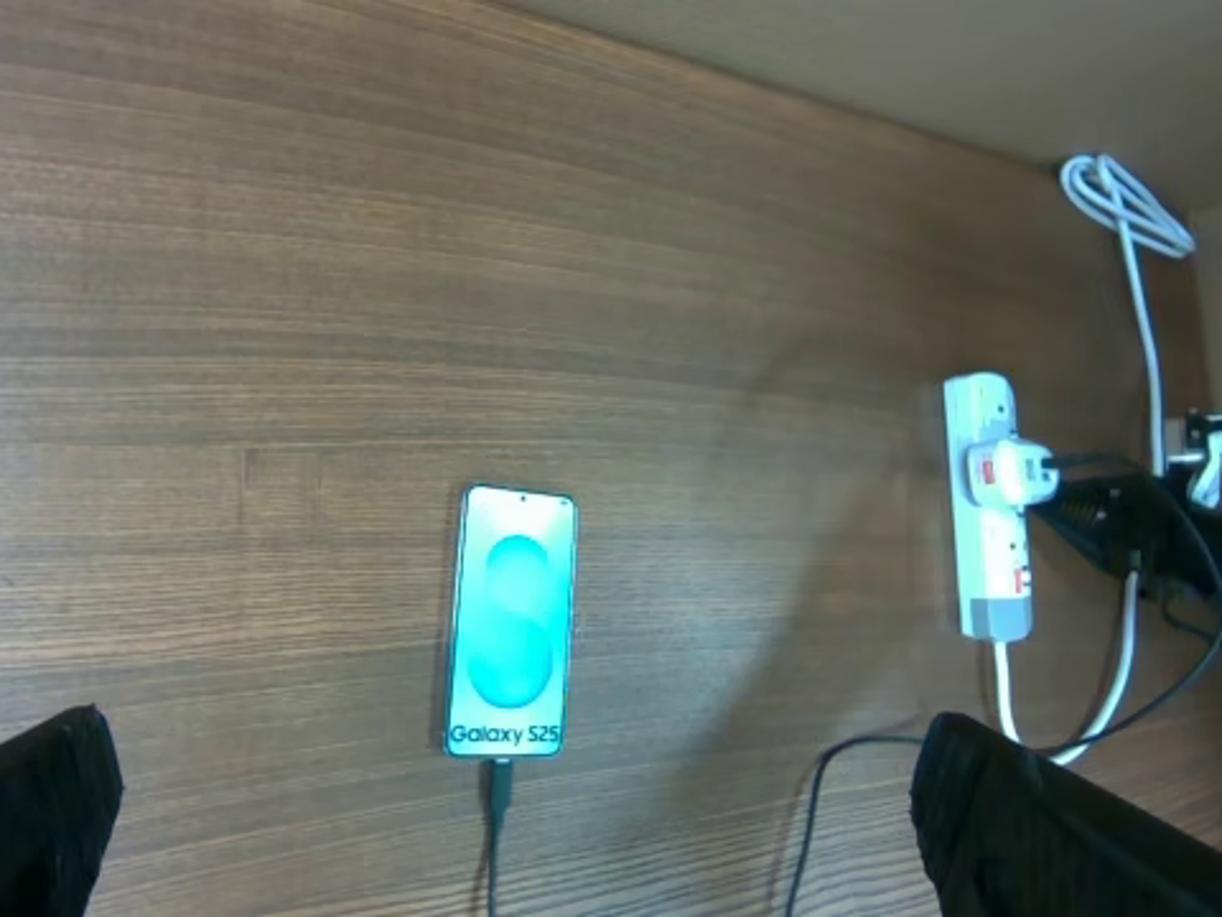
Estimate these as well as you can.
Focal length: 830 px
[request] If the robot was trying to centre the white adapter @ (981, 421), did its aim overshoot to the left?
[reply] yes
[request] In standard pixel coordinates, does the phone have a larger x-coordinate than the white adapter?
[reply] no
